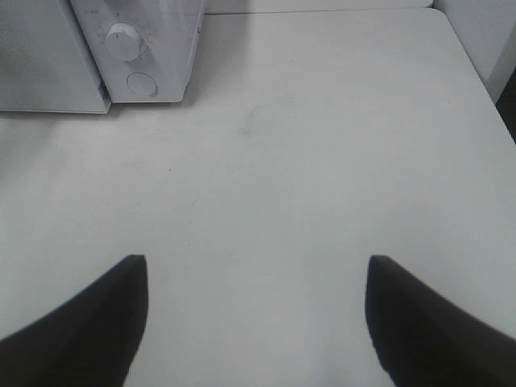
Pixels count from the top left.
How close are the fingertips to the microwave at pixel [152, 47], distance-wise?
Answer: 398mm in a straight line.
